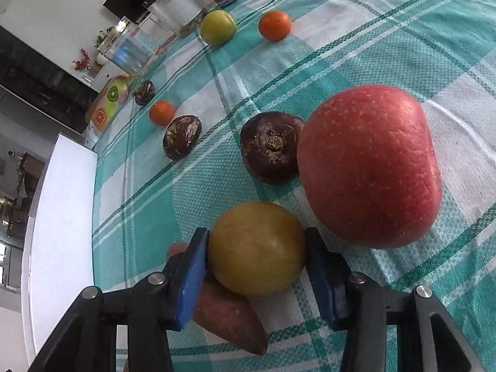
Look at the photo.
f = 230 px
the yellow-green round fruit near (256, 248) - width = 4.5 centimeters.
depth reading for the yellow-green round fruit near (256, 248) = 9.5 centimeters.
